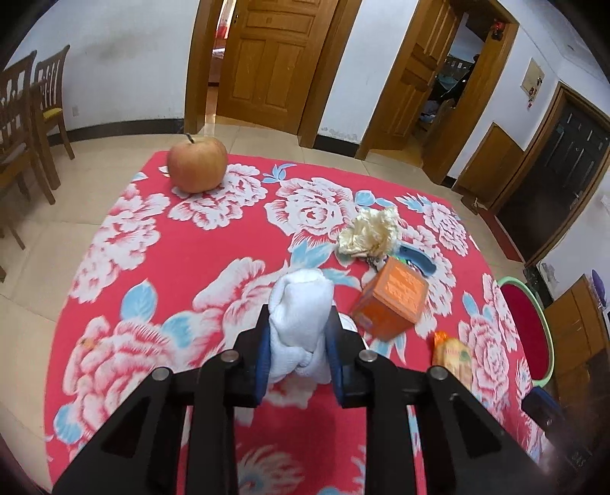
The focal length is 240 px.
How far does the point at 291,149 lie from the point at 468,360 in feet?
5.375

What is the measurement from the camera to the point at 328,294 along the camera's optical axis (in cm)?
10.7

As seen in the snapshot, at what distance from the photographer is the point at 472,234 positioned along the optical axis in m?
1.540

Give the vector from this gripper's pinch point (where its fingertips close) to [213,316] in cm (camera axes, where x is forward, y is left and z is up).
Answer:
(3.3, 6.7, -1.4)

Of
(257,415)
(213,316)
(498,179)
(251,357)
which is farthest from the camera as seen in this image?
(498,179)

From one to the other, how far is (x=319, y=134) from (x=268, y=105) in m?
0.509

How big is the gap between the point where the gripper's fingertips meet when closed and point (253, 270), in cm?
8.2

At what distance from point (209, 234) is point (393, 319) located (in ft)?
0.586

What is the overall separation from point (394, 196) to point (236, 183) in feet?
0.806

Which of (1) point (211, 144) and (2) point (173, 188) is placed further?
(2) point (173, 188)

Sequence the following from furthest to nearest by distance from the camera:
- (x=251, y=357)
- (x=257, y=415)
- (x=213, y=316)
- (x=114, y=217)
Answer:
(x=114, y=217), (x=213, y=316), (x=257, y=415), (x=251, y=357)

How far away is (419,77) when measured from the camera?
1.506 m

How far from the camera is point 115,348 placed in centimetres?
12.0

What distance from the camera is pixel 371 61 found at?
1.123 metres

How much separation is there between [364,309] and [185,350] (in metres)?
0.136

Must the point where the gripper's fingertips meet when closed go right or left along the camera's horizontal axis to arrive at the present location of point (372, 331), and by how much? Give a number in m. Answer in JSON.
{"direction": "right", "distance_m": 0.058}

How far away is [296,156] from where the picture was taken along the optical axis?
1.509 meters

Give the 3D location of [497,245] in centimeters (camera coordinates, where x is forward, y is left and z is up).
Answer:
(161.0, -180.7, 6.6)

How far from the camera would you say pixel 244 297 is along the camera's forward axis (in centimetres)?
18.1

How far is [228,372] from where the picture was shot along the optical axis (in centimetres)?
6.7

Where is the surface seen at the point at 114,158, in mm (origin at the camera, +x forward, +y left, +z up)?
(1085, 1246, 621)

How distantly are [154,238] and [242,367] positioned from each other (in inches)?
7.01

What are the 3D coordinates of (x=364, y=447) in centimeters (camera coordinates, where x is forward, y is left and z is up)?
(12.0, -4.4, -14.0)

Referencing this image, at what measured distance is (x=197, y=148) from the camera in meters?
0.207

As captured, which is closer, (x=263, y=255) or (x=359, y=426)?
(x=359, y=426)

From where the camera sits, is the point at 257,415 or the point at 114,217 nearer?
the point at 257,415

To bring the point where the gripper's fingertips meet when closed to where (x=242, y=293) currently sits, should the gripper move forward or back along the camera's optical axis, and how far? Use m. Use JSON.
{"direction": "forward", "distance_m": 0.052}
